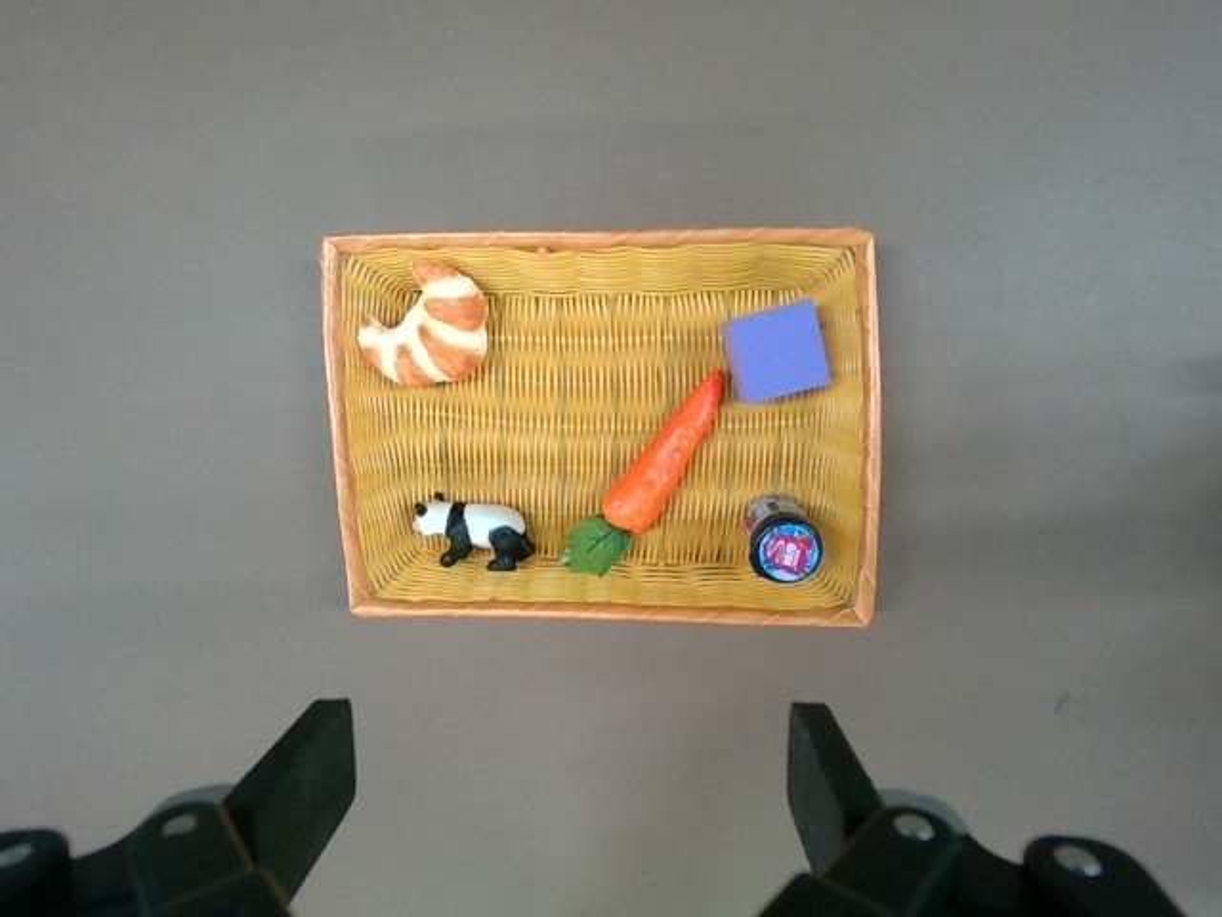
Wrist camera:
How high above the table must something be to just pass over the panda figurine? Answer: 3.3 centimeters
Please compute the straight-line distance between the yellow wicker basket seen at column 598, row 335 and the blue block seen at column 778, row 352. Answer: 14.7 centimeters
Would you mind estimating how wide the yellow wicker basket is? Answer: 27.9 centimeters
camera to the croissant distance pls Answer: 54.8 centimeters
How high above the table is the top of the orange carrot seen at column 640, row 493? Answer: 4.0 centimeters
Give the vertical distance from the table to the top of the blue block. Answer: 6.7 centimeters
